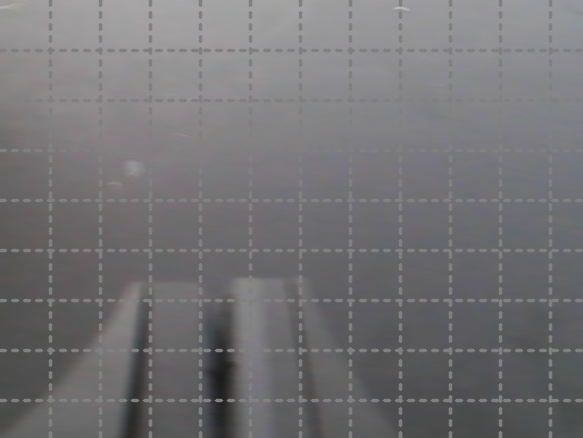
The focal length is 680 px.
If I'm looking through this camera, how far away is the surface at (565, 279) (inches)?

about 12.5 inches

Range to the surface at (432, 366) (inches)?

about 11.0 inches

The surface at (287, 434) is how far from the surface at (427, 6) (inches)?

about 19.7 inches

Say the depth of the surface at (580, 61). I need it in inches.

about 18.5 inches

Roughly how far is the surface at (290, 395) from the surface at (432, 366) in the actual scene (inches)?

about 7.8 inches

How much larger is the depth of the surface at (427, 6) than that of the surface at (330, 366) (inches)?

about 17.3 inches

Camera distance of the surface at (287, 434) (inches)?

about 3.4 inches

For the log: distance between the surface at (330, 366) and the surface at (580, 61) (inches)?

about 17.1 inches

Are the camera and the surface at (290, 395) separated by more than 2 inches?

yes

